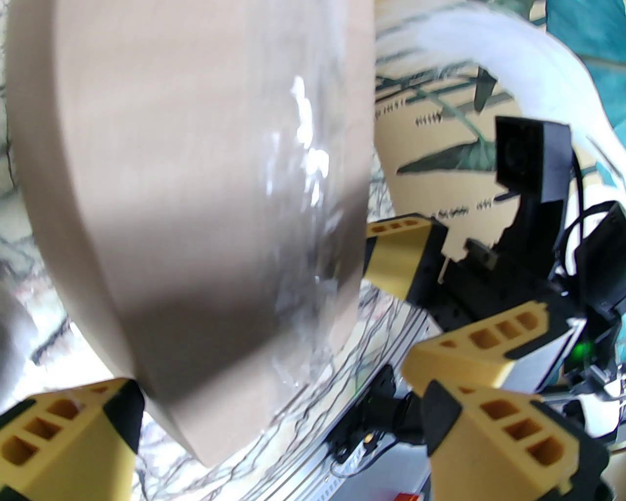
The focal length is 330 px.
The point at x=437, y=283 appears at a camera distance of 0.210 metres.
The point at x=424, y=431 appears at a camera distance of 0.087 metres.
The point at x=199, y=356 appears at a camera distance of 0.090 metres.
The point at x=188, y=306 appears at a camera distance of 0.082 metres.
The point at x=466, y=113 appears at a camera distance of 0.501 metres.
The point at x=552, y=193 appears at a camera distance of 0.118 metres.
